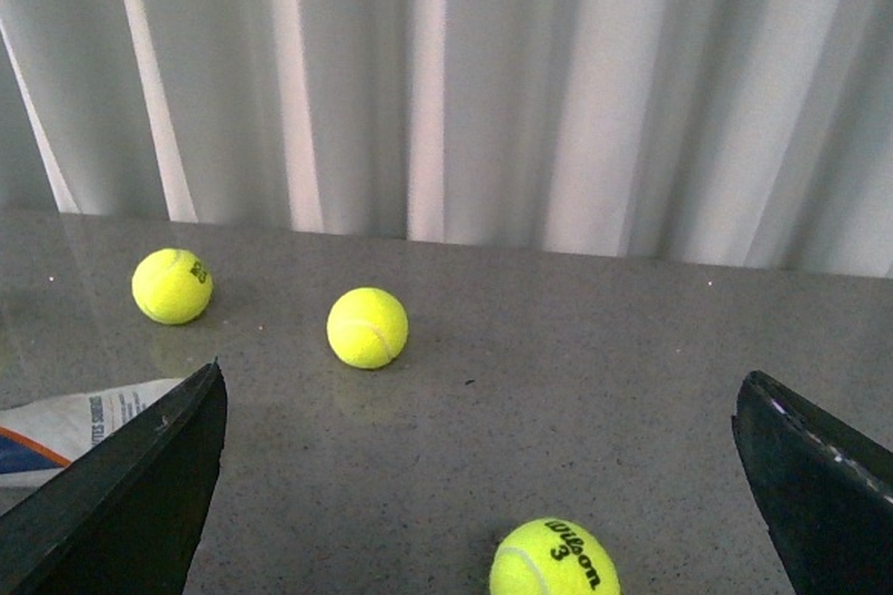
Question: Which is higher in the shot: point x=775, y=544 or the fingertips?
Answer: The fingertips.

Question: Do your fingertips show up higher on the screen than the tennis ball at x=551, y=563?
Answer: Yes.

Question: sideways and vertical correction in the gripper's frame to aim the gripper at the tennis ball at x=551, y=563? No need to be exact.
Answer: 6 centimetres to the right, 22 centimetres down.

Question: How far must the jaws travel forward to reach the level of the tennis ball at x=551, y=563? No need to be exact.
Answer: 11 centimetres.

